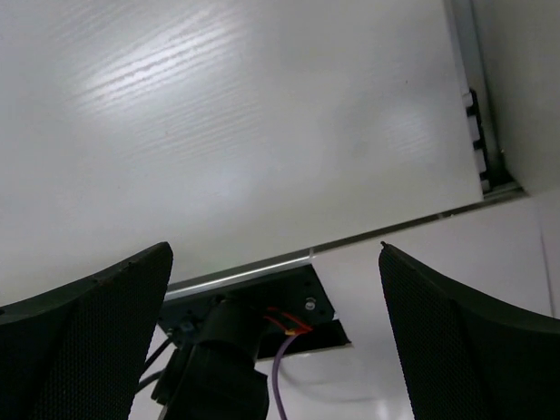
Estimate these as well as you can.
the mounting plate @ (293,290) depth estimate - 360 mm
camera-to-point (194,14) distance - 253 mm
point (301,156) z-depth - 296 mm
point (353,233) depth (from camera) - 327 mm
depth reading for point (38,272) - 421 mm
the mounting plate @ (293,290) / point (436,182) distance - 170 mm
